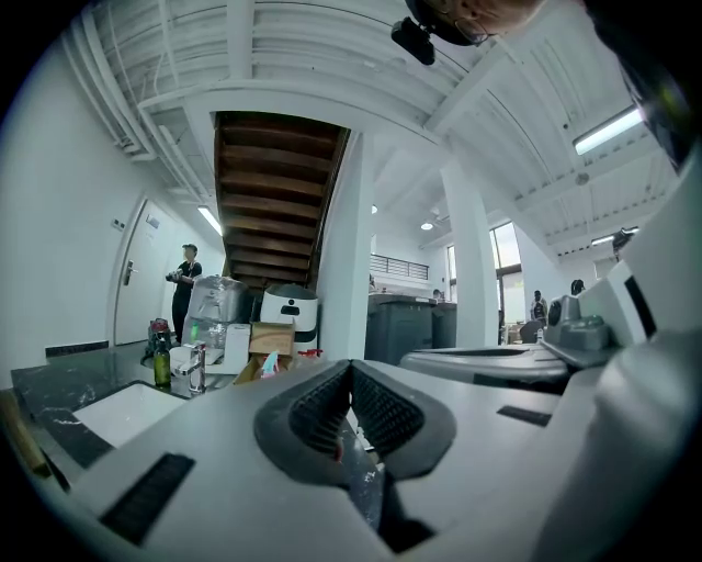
Q: the depth at the point at (x=394, y=172) in feet?
A: about 14.2 ft
Q: Where along the depth axis is the point at (x=351, y=157), counting from the camera in feet?
A: about 4.9 ft
Q: From the point at (x=337, y=356), how far is the point at (x=399, y=307) in feet?
A: about 1.7 ft
Q: Report the depth value at the point at (x=460, y=335). In feet, please.
A: about 3.5 ft
Q: I need the depth offset of the point at (x=295, y=282) relative to the point at (x=399, y=307), please. In feet, please.
A: about 4.9 ft
